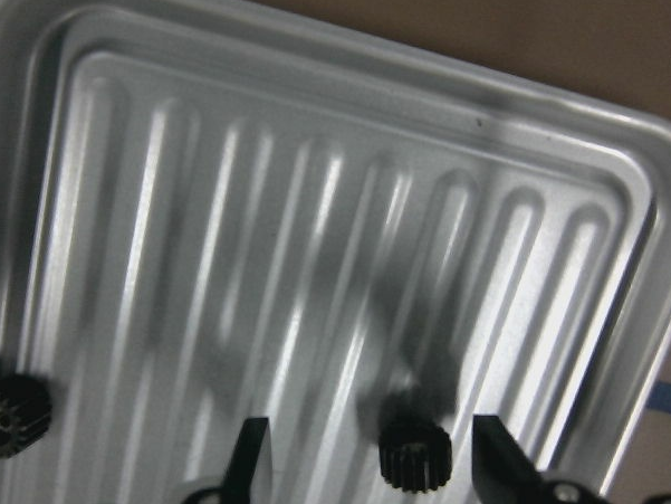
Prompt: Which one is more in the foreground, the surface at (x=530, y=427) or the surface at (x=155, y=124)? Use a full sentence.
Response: Comparing the surface at (x=530, y=427) and the surface at (x=155, y=124), the smaller distance from the camera belongs to the surface at (x=155, y=124).

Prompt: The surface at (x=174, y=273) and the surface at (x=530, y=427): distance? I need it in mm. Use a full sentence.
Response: Taking depth into account, the surface at (x=174, y=273) and the surface at (x=530, y=427) are 121 mm apart.

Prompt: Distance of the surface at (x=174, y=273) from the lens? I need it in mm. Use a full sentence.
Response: The surface at (x=174, y=273) lies at roughly 153 mm from the camera.

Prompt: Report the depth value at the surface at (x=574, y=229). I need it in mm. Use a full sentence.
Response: The distance from the camera to the surface at (x=574, y=229) is 153 mm.

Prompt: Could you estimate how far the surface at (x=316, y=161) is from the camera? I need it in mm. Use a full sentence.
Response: Judging by eye, the surface at (x=316, y=161) is 147 mm from the camera.

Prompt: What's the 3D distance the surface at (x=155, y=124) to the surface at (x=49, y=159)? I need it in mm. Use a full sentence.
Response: Measured point to point, the surface at (x=155, y=124) and the surface at (x=49, y=159) are 32 mm apart.

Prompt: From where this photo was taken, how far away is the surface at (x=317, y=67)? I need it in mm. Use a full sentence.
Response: From the viewpoint of this photo, the surface at (x=317, y=67) is 141 mm away.

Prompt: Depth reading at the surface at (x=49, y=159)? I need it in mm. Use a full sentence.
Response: The camera sees the surface at (x=49, y=159) at a depth of 145 mm.

